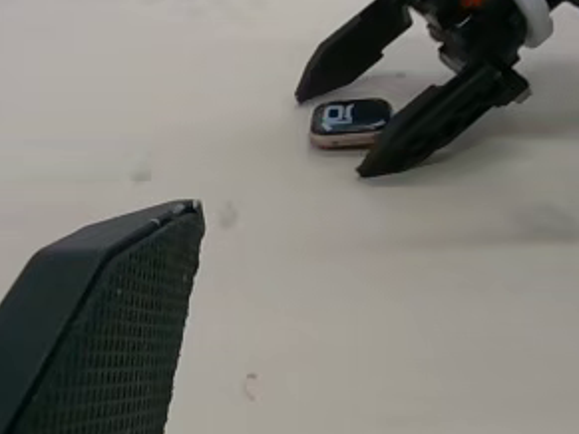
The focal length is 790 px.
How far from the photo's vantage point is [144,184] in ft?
1.222

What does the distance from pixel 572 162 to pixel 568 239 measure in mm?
59

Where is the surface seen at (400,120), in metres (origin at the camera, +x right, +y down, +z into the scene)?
(0.050, -0.044, 0.354)

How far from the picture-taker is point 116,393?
7.9 cm

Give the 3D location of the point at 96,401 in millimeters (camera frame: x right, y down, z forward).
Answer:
(-17, 16, 75)

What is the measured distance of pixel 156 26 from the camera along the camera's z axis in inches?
19.94

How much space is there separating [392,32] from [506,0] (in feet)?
0.262

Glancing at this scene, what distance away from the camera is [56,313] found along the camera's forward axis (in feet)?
0.237

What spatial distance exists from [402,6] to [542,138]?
0.324ft

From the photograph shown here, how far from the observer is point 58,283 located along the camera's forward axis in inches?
3.00

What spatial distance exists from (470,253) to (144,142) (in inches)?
6.91

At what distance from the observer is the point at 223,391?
274 millimetres

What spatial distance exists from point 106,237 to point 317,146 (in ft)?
0.983

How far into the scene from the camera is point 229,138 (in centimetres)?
39.7

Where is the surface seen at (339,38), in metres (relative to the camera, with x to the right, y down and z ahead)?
(0.025, -0.092, 0.401)

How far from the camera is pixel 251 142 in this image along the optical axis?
1.288 feet

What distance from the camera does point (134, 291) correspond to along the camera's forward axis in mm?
84
